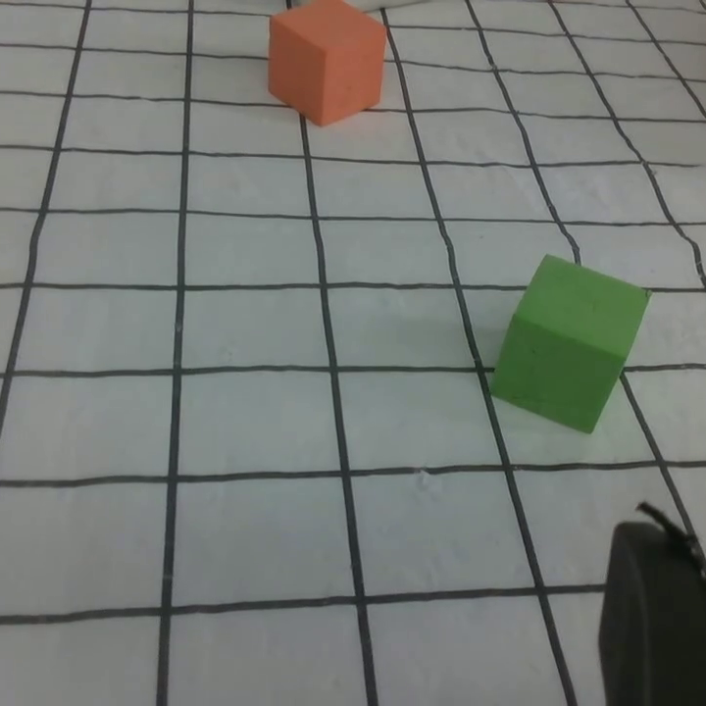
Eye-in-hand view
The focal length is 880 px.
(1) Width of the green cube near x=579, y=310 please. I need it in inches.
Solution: 1.3 in
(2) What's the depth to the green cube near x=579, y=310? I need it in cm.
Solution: 25.7 cm
